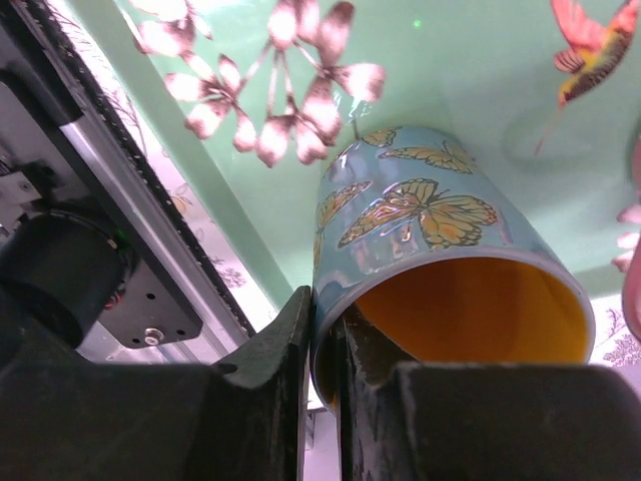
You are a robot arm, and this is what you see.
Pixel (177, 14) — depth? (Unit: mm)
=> Somewhere near 167 mm.
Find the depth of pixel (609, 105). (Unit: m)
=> The camera is 0.185 m from pixel (609, 105).
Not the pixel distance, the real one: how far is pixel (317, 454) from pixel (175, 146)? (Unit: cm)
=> It's about 35.0 cm.
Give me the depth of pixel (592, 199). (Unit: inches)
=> About 8.6 in from the camera.
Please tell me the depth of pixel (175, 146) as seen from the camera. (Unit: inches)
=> Roughly 7.7 in from the viewpoint.
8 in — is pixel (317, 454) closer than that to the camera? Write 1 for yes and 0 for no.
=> 0
